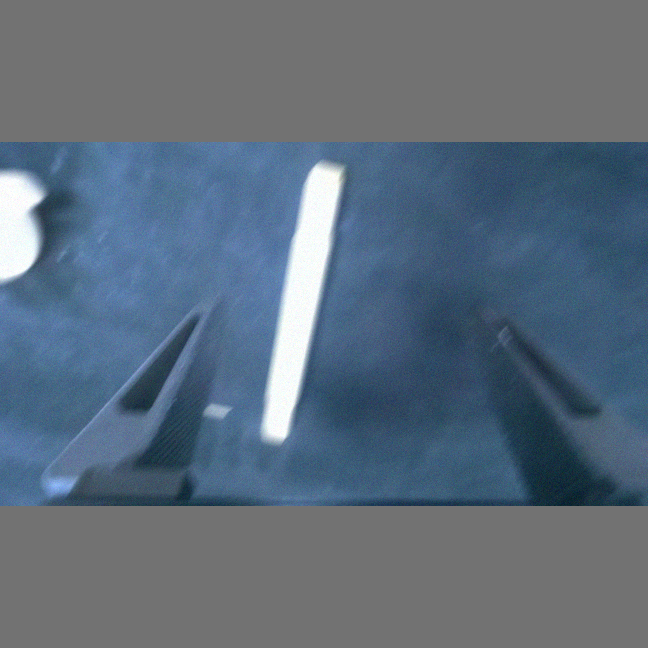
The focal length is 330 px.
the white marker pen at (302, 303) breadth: 1.8 centimetres.
